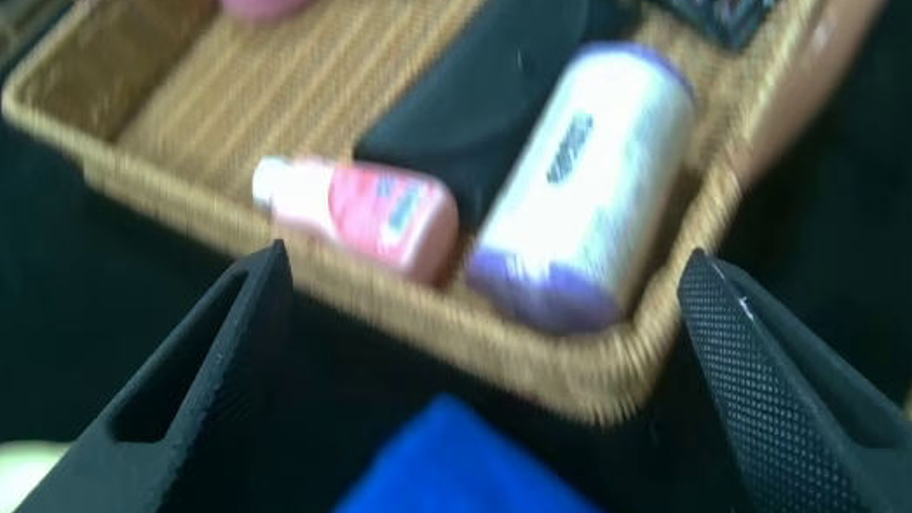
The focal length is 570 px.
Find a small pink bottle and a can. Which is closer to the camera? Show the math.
Small pink bottle: at (379, 208), depth ~ 26.9 cm
Can: at (557, 264), depth ~ 21.3 cm
Compare the depths: 21.3 < 26.9
Closer to the camera: can
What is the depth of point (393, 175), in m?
0.277
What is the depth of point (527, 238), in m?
0.221
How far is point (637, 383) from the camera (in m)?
0.199
